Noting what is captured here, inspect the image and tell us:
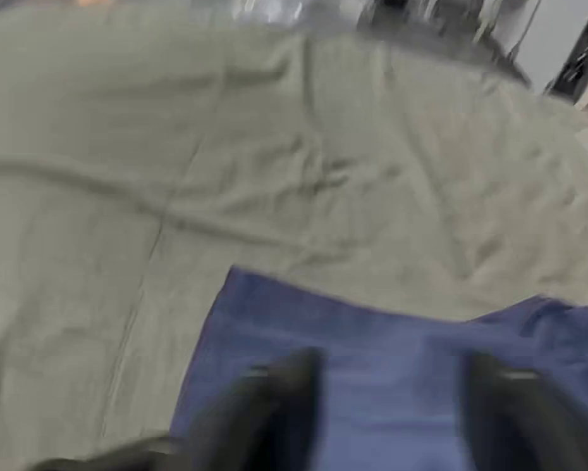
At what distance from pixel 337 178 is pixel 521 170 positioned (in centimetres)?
36.0

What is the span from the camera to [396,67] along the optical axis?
70.9cm

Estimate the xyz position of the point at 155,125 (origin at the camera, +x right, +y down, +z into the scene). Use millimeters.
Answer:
(-182, -132, 432)

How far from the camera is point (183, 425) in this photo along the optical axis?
232mm

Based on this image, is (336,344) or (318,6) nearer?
(336,344)

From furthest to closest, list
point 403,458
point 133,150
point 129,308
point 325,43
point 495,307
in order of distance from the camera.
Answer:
point 325,43 → point 133,150 → point 495,307 → point 129,308 → point 403,458

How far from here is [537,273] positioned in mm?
379

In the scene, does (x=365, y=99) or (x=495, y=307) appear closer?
(x=495, y=307)

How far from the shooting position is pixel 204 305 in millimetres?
297

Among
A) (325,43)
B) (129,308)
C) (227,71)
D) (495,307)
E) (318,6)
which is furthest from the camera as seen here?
(318,6)

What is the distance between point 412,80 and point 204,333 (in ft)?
2.133

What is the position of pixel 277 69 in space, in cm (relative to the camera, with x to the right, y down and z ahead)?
(-3.9, -28.5, 58.8)

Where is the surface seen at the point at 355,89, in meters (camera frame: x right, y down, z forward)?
(0.100, -0.256, 0.593)

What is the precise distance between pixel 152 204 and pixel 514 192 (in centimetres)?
50.4

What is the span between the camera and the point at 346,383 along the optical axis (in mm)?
269

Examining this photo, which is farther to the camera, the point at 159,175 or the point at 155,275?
the point at 159,175

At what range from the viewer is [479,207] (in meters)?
0.443

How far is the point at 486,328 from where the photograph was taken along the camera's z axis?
1.039 feet

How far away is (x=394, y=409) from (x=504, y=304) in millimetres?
181

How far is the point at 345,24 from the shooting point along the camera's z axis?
7.853 ft

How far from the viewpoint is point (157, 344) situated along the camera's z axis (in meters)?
0.268

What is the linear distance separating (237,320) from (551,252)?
0.414m

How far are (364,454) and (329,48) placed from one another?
727mm
